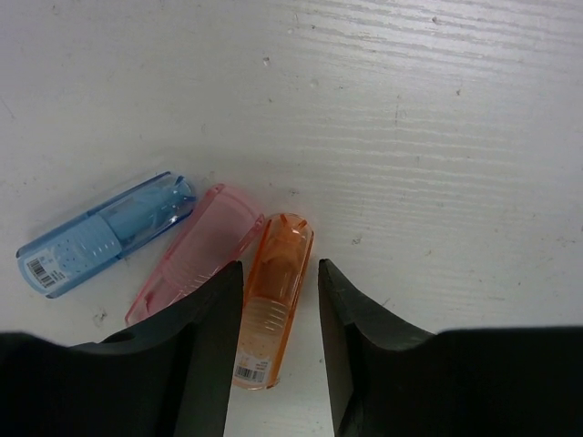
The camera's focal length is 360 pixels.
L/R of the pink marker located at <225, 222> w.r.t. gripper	Left
